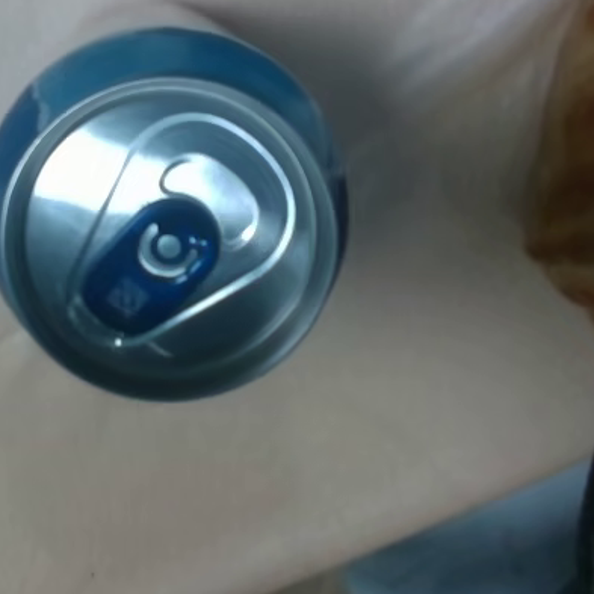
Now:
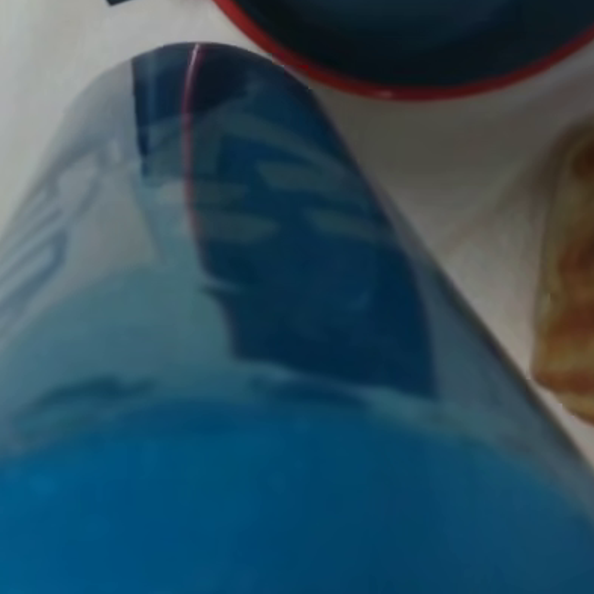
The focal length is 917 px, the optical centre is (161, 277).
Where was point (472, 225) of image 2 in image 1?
[474, 83]
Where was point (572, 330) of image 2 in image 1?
[573, 193]
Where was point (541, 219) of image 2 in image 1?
[547, 82]
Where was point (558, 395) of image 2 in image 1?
[549, 265]
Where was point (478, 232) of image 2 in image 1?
[480, 91]
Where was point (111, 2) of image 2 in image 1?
out of view
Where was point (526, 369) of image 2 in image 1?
[516, 246]
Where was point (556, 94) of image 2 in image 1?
out of view
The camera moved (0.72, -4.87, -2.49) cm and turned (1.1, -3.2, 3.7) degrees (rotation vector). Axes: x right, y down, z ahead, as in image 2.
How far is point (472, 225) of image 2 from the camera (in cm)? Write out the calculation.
In image 1: (474, 83)
Lens distortion: small
Without the rotation = (474, 83) rotated by (-1.1, 3.2, -3.7) degrees = (518, 76)
Parallax in y = 76 − 225 = -149 px
Pixels from centre = 76 − 277 = -201 px
Depth = (focal length × move down − pixels from centre × move ahead) ÷ parallax = (917 × (-4.87) − (-201) × (-2.49)) ÷ (-149) = (-4465.79 − 500.49) ÷ (-149) = -4966.28 ÷ (-149) = 33.3 cm
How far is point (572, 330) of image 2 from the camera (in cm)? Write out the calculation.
In image 1: (573, 193)
Lens distortion: small
Without the rotation = (573, 193) rotated by (-1.1, 3.2, -3.7) degrees = (629, 180)
Parallax in y = 180 − 330 = -150 px
Pixels from centre = 180 − 277 = -97 px
Depth = (focal length × move down − pixels from centre × move ahead) ÷ parallax = (917 × (-4.87) − (-97) × (-2.49)) ÷ (-150) = (-4465.79 − 241.53) ÷ (-150) = -4707.32 ÷ (-150) = 31.4 cm
